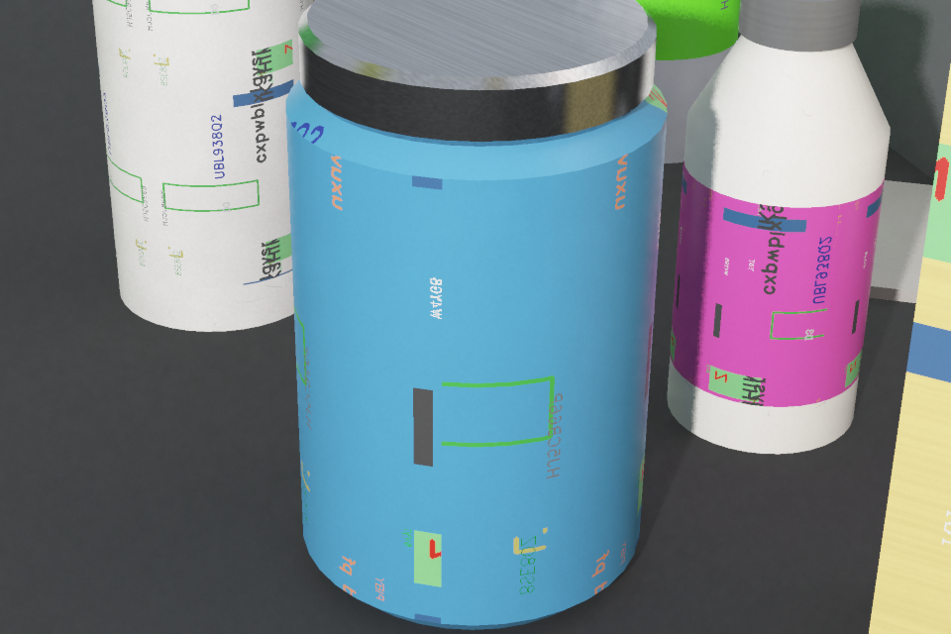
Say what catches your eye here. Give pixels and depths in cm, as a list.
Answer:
- bottle (778, 233): 46.5 cm

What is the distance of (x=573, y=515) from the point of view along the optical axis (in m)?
0.41

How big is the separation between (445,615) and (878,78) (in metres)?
0.35

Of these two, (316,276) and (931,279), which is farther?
(316,276)

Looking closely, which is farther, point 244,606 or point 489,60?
point 244,606

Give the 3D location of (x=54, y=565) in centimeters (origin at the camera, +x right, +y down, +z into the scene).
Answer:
(-10.3, 6.1, 44.9)

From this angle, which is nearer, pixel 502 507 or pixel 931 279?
pixel 931 279

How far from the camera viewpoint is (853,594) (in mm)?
442

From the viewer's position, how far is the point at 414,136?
36.8 centimetres

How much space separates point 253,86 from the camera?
52.0 cm

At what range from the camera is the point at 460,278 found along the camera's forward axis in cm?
37.8

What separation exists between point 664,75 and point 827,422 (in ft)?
0.64

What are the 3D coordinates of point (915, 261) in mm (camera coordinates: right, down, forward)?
(143, -18, 591)

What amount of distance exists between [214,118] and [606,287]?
6.80 inches

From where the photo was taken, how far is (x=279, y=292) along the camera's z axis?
556mm

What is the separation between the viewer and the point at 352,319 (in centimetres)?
39.3

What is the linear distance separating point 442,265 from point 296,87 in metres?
0.06

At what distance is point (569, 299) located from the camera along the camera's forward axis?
0.39m
